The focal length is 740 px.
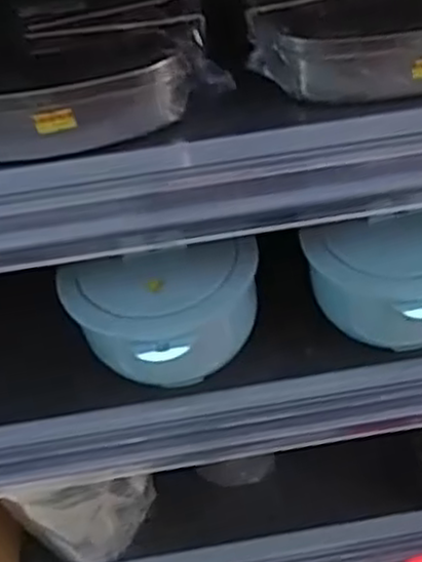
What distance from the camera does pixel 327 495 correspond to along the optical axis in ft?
2.739

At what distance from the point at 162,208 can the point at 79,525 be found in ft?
1.258

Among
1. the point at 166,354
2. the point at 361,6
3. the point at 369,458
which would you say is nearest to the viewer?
the point at 361,6

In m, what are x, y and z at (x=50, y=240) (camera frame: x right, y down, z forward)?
(-0.112, -0.028, 0.547)

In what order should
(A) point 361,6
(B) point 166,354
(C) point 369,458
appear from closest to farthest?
(A) point 361,6 → (B) point 166,354 → (C) point 369,458

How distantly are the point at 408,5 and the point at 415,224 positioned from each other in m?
0.185

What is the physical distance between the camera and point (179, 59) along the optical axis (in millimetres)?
427

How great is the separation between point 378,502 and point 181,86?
0.551 meters

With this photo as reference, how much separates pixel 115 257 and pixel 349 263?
17.9 cm

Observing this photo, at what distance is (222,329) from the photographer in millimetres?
585

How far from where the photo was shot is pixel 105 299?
1.850 feet

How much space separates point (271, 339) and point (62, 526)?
0.306 metres

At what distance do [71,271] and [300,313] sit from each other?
7.38 inches

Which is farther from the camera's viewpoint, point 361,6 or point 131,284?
point 131,284

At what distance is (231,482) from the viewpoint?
2.787ft

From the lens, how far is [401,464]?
781mm

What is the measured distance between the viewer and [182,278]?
563mm

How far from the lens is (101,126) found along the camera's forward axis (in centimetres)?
46.6

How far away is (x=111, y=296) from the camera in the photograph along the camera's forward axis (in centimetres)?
56.4

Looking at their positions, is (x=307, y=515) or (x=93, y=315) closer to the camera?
(x=93, y=315)

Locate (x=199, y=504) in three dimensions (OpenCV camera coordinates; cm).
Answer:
(-1.3, 25.5, 84.7)

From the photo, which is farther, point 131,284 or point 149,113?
point 131,284

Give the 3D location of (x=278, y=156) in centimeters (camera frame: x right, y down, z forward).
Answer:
(5.1, -9.3, 55.4)
